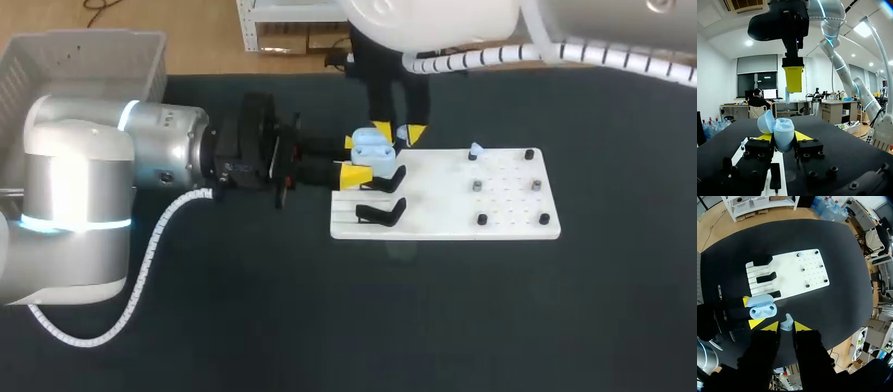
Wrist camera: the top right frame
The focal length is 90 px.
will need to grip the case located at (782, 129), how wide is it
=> 2.4 cm
